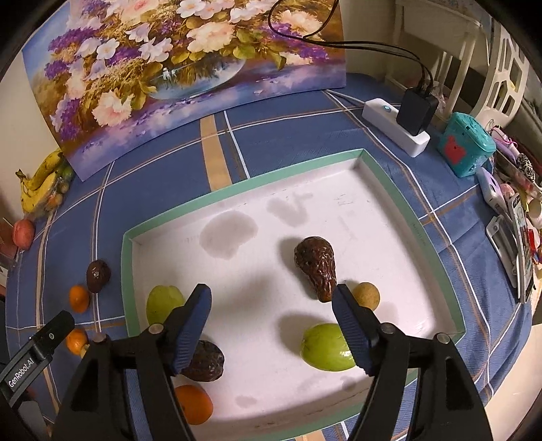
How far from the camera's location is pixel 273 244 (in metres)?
0.197

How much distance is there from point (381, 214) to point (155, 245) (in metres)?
0.249

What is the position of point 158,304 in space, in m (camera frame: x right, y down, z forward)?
(-0.091, 0.058, 0.145)

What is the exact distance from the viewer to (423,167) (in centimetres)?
22.6

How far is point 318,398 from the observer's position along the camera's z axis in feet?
0.433

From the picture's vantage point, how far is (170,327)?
7.3cm

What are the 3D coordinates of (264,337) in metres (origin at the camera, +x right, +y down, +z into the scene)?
(-0.005, 0.088, 0.161)

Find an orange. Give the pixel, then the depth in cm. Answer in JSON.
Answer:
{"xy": [195, 404], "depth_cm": 11.4}

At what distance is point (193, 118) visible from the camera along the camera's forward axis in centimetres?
30.5

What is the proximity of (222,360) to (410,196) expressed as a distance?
261mm

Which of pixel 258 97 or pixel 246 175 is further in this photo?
pixel 258 97

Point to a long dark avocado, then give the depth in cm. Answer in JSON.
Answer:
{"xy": [317, 266], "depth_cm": 15.7}

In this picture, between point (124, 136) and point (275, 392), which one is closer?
point (275, 392)

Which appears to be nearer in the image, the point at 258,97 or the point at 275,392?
the point at 275,392

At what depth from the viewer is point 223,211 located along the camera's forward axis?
0.710 feet

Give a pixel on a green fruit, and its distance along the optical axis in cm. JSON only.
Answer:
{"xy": [163, 304], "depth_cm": 14.7}

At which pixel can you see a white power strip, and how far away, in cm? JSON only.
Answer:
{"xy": [395, 131], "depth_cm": 24.0}

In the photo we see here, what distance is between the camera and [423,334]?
142 millimetres

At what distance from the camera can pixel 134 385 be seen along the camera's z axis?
142 mm

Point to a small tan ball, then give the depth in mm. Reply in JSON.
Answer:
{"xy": [366, 296], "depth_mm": 147}

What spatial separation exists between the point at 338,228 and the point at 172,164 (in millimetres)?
232

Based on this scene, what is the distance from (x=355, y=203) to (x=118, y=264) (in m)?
0.287
